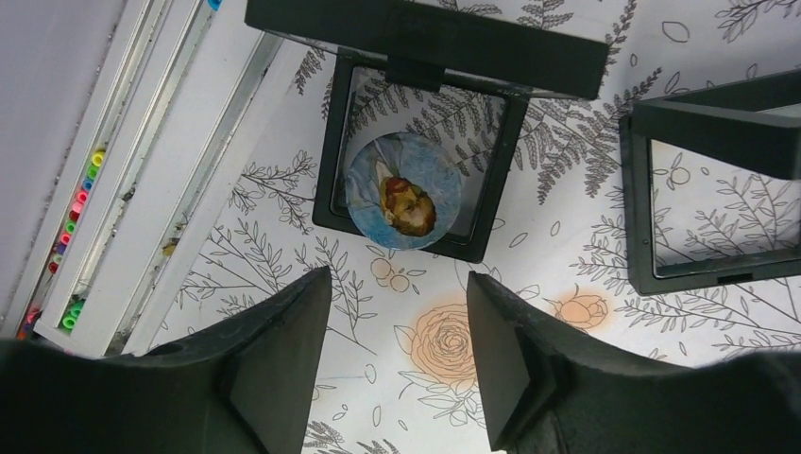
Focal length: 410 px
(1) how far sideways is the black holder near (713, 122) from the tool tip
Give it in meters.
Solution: From here, 0.075 meters right.
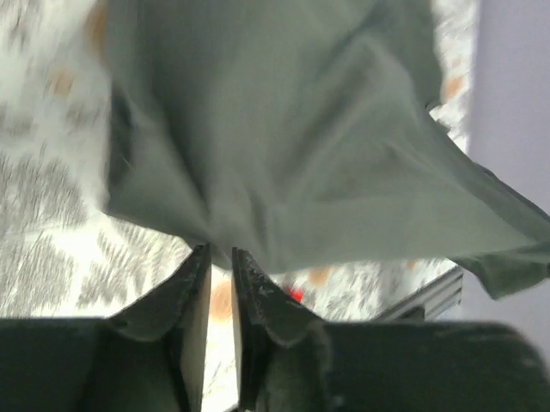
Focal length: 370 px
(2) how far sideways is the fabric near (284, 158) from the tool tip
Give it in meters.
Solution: From here, 0.054 meters right.
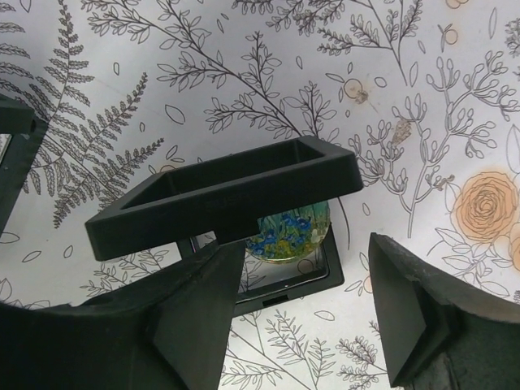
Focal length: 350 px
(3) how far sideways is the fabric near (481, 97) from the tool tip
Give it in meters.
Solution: From here, 0.089 meters right.
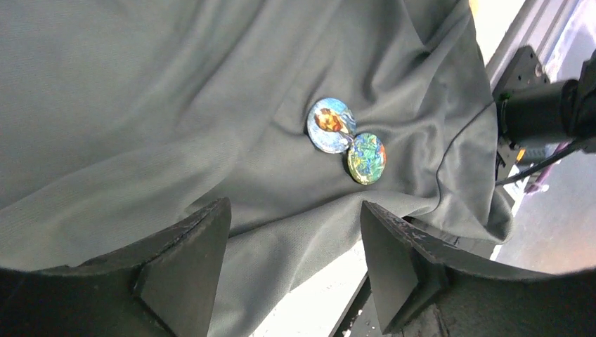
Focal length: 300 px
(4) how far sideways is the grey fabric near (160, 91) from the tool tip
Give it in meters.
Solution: From here, 0.084 meters left.
